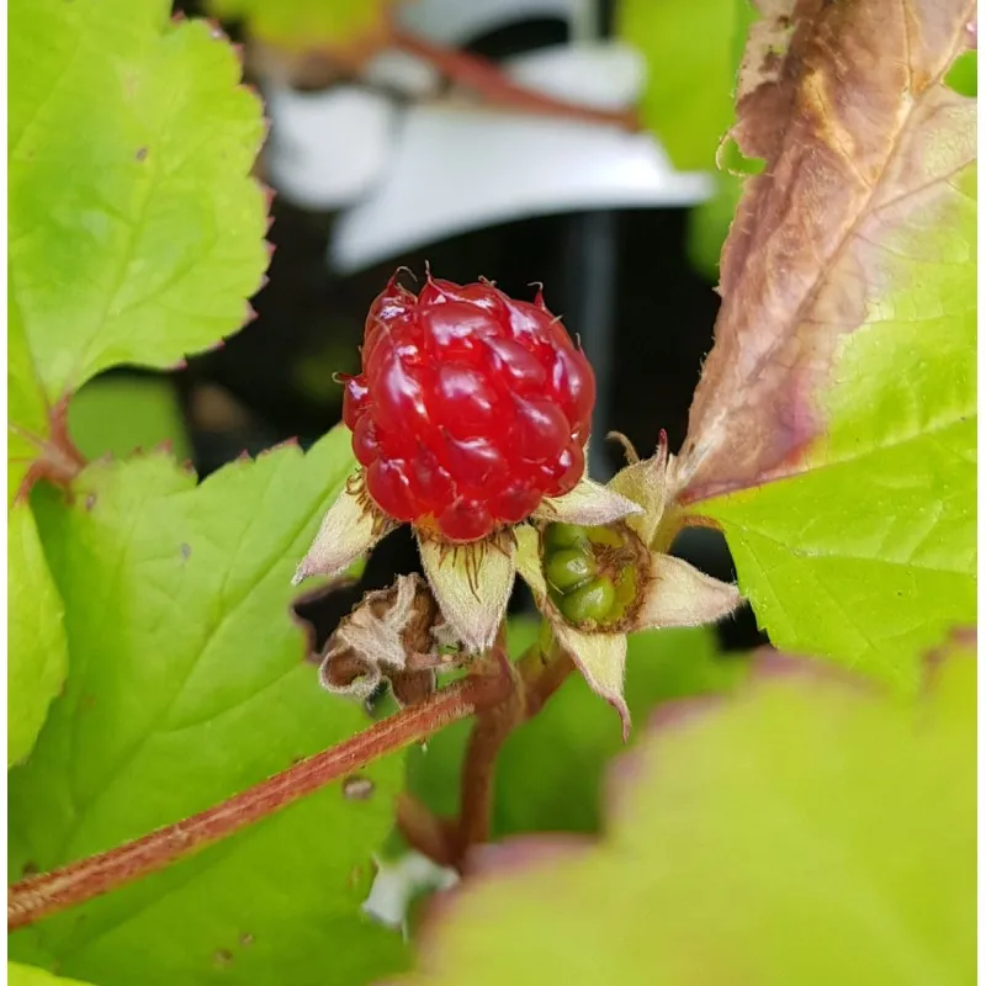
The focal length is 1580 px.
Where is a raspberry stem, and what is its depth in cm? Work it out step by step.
Pixel: (318, 770)
Edge pixels: (8, 913), (570, 672)
Size in the image = √((570 − 8)² + (913 − 672)²) = 611 px
Physical size ≈ 3.4 cm
Distance = focal length × physical size / size in the image = 1580 × 3.4 / 611 = 8.8 cm
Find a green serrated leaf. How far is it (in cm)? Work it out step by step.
Pixel: (880, 476)
Edge pixels: (832, 657), (969, 169)
Size in the image = √((969 − 832)² + (657 − 169)²) = 507 px
Physical size ≈ 3.1 cm
Distance = focal length × physical size / size in the image = 1580 × 3.1 / 507 = 9.7 cm
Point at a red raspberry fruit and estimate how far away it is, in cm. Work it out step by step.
Pixel: (466, 408)
Edge pixels: (429, 275), (496, 529)
Size in the image = √((496 − 429)² + (529 − 275)²) = 263 px
Physical size ≈ 1.3 cm
Distance = focal length × physical size / size in the image = 1580 × 1.3 / 263 = 7.8 cm
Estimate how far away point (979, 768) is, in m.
0.072
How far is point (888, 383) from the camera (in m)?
0.097
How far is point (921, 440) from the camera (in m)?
0.097
